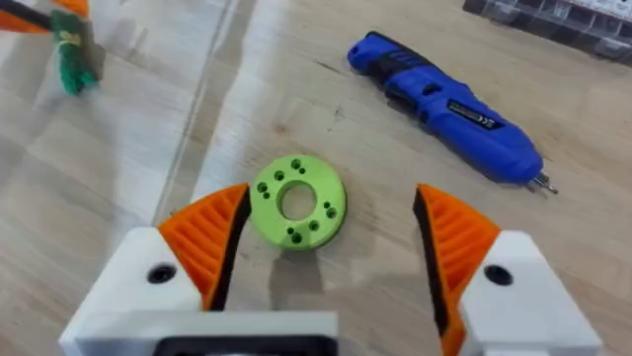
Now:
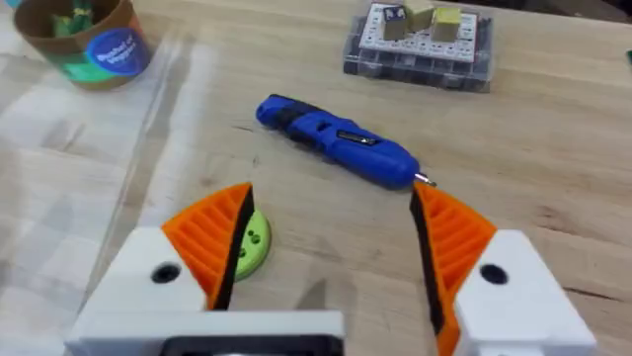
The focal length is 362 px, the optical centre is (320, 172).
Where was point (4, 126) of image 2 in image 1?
out of view
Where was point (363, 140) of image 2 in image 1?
moved
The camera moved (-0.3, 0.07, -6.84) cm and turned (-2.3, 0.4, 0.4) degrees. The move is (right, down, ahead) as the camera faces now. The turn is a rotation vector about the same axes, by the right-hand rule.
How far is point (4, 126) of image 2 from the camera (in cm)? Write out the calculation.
In image 1: out of view, so can't triangulate
Estimated depth ≈ 41.9 cm
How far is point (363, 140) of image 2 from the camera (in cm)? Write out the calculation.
In image 1: it moved, so can't triangulate
Estimated depth ≈ 33.4 cm
